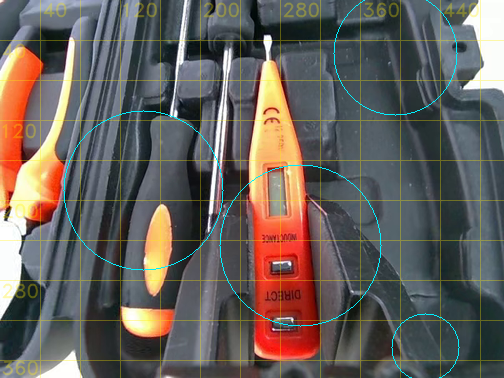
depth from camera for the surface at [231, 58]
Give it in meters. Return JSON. {"value_m": 0.14}
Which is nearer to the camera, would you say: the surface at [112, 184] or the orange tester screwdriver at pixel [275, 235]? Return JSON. {"value": "orange tester screwdriver at pixel [275, 235]"}
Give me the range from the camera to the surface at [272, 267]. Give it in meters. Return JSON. {"value_m": 0.08}
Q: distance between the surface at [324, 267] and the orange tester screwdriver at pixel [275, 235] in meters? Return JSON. {"value_m": 0.02}
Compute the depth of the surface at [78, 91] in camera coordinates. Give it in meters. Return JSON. {"value_m": 0.14}
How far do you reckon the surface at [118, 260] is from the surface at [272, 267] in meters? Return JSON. {"value_m": 0.06}
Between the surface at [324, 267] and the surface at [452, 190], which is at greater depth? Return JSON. {"value": "surface at [452, 190]"}
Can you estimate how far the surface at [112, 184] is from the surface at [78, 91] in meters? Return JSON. {"value_m": 0.05}
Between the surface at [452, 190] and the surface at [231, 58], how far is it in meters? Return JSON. {"value_m": 0.10}
